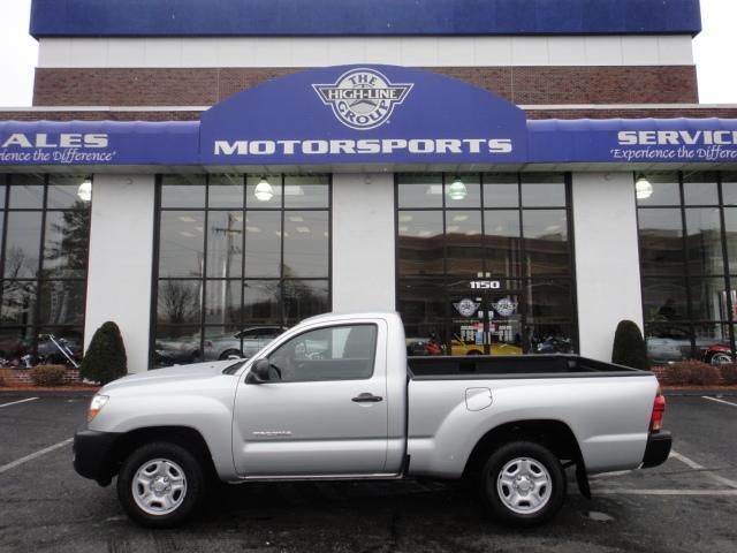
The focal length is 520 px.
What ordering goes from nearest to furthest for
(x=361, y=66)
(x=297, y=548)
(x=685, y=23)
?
(x=297, y=548) → (x=361, y=66) → (x=685, y=23)

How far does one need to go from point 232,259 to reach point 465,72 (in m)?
9.45

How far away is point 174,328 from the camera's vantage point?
12906mm

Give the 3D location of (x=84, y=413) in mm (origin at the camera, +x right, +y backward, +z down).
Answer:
(-5128, -9359, 2465)

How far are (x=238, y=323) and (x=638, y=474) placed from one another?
9.57 meters

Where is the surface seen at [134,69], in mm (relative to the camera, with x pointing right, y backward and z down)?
(-7385, -16328, -6514)

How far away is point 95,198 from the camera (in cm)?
1293

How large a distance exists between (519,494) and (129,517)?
3.26 meters

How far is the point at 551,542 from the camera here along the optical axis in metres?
4.02

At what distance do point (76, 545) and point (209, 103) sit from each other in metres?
14.8

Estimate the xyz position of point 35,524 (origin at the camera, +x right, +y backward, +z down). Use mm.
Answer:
(-2807, -4363, 2090)

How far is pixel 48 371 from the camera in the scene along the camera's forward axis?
38.9ft

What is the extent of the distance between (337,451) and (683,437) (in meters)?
5.83

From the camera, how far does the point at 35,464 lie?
612 centimetres

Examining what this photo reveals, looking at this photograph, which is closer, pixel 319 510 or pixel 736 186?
pixel 319 510

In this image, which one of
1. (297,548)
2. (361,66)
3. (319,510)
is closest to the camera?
(297,548)

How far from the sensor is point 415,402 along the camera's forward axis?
4258 mm

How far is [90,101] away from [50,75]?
1.59 metres

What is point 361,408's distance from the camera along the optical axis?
424 cm

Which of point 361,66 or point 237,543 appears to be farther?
point 361,66

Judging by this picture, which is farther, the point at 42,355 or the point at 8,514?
the point at 42,355

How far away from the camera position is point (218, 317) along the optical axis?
42.6 feet

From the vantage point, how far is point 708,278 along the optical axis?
43.1 feet
